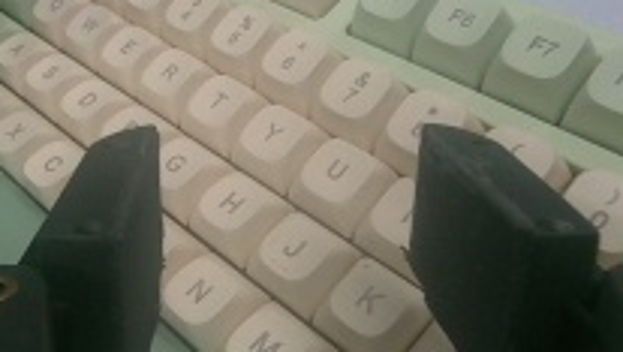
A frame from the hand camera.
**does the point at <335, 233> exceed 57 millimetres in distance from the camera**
Yes

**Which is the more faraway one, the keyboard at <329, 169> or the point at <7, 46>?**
point at <7, 46>

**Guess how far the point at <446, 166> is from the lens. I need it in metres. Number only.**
0.093

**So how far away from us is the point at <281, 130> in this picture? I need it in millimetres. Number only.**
150

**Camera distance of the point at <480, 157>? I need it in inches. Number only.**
3.7

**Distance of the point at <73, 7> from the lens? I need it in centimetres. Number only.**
19.2

